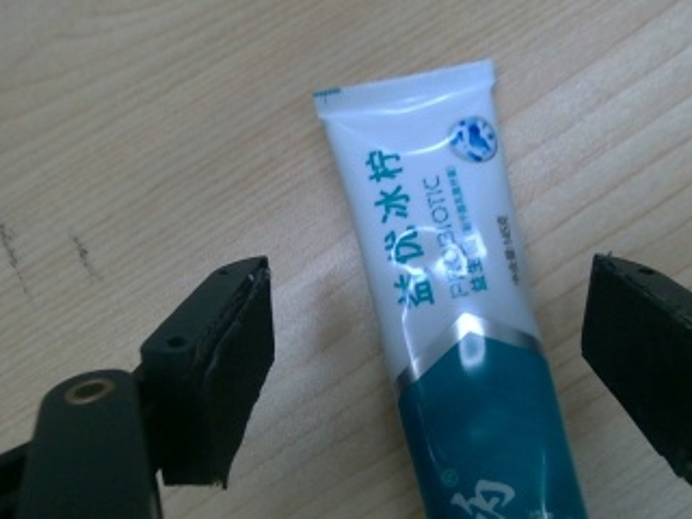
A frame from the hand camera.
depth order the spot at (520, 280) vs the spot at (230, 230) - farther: The spot at (230, 230).
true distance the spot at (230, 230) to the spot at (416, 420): 2.8 in.
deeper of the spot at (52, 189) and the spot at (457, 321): The spot at (52, 189).
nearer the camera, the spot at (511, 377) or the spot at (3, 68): The spot at (511, 377).
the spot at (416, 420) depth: 4.0 in.
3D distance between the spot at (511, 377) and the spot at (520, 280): 0.8 in.
